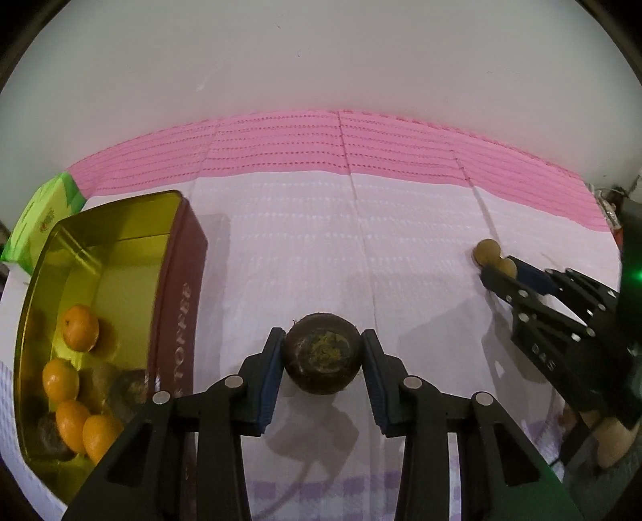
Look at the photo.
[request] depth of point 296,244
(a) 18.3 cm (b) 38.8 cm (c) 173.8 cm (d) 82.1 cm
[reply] a
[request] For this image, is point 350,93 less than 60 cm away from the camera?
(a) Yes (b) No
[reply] a
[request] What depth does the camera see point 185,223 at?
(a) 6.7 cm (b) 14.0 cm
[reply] b
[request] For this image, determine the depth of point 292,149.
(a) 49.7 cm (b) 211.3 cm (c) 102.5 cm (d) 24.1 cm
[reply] d
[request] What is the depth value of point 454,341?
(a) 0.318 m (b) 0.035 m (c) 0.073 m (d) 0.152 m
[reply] d
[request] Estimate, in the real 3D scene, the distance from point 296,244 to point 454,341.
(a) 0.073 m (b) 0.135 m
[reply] b
